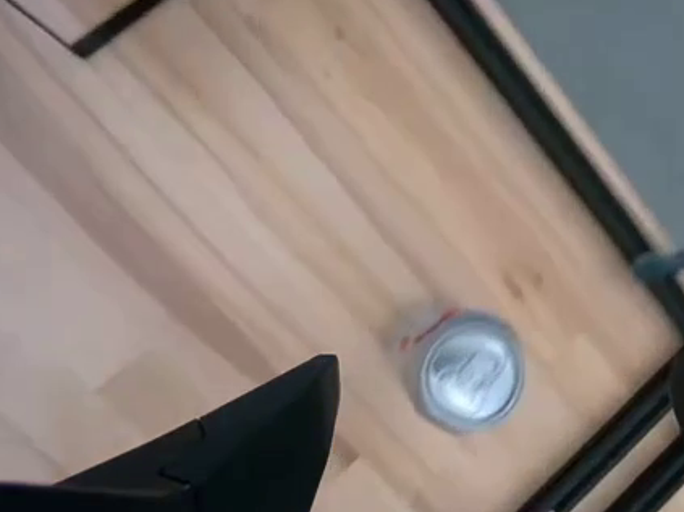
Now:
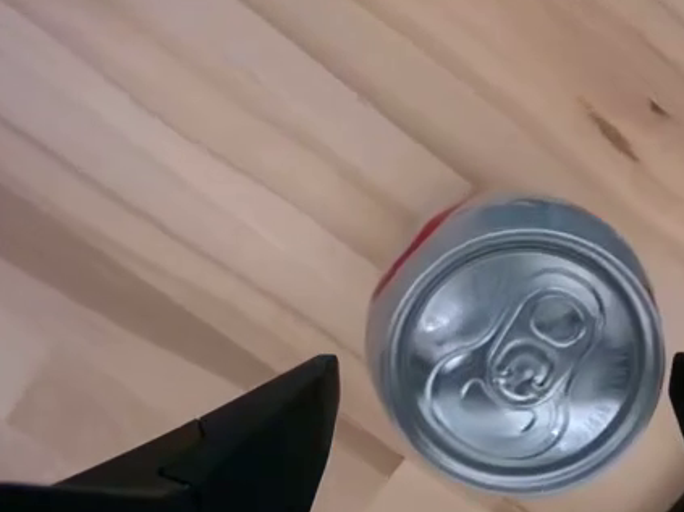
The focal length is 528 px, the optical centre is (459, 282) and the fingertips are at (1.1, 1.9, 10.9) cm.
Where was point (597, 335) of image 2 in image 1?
[506, 367]
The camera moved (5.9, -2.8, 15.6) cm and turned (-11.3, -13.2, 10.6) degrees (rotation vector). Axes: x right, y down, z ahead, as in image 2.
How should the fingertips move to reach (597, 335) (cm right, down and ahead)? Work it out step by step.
In image 1: (506, 367)
Lens distortion: small
Corrected for the turn = (506, 367) rotated by (11.3, 13.2, -10.6) degrees = (638, 242)
Parallax in y = 242 − 335 = -93 px
Pixels from centre = 242 − 282 = -40 px
Depth = (focal length × move down − pixels from centre × move ahead) / parallax = (528 × (-2.8) − (-40) × 15.6) / (-93) = (-1478.4 − (-624)) / (-93) = -854.4 / (-93) = 9.2 cm
Right of the camera = (x − centre x) × depth / focal length = (597 − 459) × 9.2 / 528 = 2.4 cm
Down from the camera = (y − centre y) × depth / focal length = (335 − 282) × 9.2 / 528 = 0.9 cm
Offset = (right, down, depth) − fingertips = (2.4, 0.9, 9.2) − (1.1, 1.9, 10.9) = (1.3, -1.0, -1.7) cm
Between the fingers? maybe
